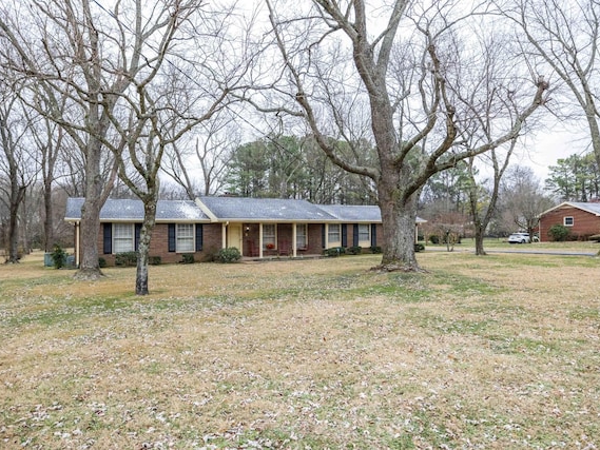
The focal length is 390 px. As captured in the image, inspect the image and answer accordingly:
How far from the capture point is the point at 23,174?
957 inches

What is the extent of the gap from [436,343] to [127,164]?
2660 cm

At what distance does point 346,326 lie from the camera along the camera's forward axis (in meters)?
6.21

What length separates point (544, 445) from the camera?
2.85 meters

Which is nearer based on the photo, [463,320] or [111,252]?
[463,320]

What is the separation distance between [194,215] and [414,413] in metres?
17.6

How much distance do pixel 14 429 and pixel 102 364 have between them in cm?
147

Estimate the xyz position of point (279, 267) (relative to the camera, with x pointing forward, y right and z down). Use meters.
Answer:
(16.58, -0.86, 1.80)

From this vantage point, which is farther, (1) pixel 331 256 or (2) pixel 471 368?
(1) pixel 331 256

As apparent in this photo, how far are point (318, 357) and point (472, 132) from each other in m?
7.22

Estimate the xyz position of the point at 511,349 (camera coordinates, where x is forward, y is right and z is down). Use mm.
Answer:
(4983, 2689, 1580)

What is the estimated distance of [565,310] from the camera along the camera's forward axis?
704 cm

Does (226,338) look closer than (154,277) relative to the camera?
Yes

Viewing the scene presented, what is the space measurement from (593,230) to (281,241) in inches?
1033

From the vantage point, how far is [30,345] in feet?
17.7

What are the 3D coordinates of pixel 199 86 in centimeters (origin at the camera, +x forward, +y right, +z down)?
(963, -249, -343)

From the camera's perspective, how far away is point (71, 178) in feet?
105

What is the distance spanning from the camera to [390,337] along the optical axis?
556 cm

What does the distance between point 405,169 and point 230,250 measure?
9.61 metres

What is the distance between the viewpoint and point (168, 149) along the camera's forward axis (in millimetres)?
29119

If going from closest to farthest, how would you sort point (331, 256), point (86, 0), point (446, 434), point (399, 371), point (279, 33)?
point (446, 434) → point (399, 371) → point (86, 0) → point (279, 33) → point (331, 256)

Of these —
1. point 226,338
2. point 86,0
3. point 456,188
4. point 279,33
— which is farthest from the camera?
point 456,188

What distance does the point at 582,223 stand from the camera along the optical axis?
3217 centimetres
